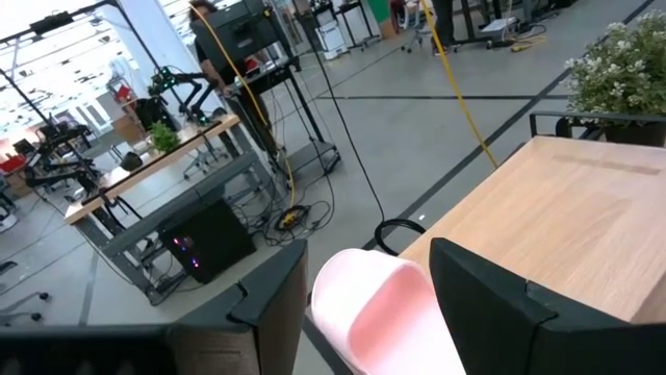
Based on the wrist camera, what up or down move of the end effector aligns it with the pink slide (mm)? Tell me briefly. Just 133 mm down.
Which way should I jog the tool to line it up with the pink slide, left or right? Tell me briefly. The pink slide? right.
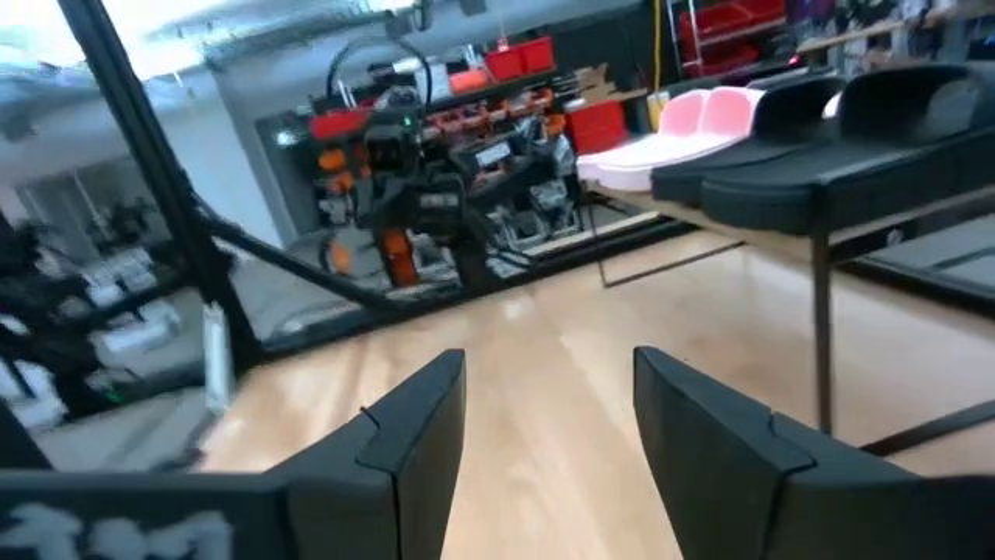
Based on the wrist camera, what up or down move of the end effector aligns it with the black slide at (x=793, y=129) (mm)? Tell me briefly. Just 30 mm up.
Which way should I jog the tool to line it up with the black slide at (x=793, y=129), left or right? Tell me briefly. The black slide at (x=793, y=129)? right.
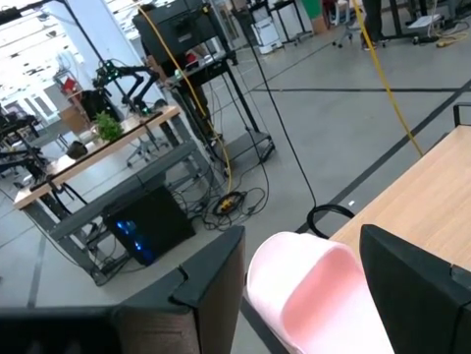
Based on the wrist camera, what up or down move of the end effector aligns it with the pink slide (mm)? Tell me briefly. Just 126 mm down.
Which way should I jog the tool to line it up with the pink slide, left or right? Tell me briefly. The pink slide? right.
